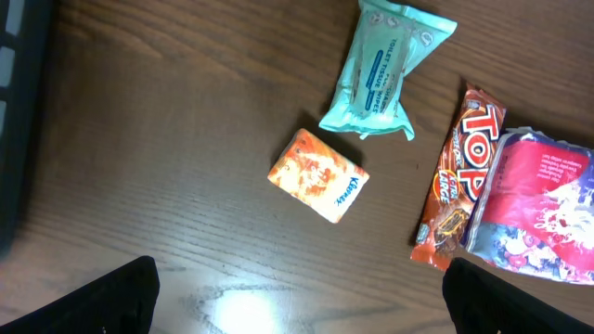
Q: Tell me the actual length of the small orange box. Tell me briefly.
A: 0.073 m or so.
Q: Quick one: depth of the pink-purple bag? Answer in a sentence.
A: I'd estimate 0.252 m.
Q: How wide do my fingers need to spread to hold the small orange box? Tell me briefly.
A: Best guess: 0.052 m.
Q: distance from the teal wipes pack at pixel (382, 69) to the red TOP candy bar at pixel (460, 176)? Tell me briefly.
A: Roughly 0.131 m in a straight line.
